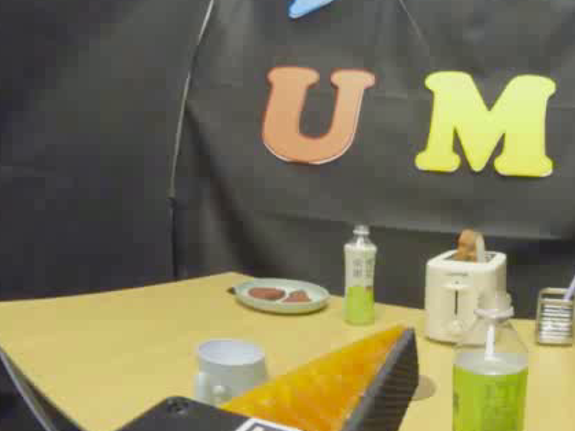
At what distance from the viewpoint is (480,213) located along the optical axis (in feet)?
3.18

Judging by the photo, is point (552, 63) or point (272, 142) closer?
point (552, 63)

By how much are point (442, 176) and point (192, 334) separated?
0.72 meters

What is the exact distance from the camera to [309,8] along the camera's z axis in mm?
1256

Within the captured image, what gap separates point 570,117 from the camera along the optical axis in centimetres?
85.6

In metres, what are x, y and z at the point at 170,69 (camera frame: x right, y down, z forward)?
(-0.437, -0.493, 1.365)

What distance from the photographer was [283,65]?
127.3cm

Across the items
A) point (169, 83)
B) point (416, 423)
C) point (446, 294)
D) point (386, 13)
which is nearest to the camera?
point (416, 423)

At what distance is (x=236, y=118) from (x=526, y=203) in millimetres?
880

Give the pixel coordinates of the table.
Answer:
[120,350]

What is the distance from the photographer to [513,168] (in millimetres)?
929

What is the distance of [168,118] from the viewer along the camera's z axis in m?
1.39

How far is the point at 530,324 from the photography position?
798 millimetres

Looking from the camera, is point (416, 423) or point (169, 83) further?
point (169, 83)

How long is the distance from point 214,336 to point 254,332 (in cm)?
8.3

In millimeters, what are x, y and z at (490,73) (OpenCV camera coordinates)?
(492, -414, 970)

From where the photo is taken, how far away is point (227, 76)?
1.36 meters

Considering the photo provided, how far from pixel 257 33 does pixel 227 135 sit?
14.88 inches
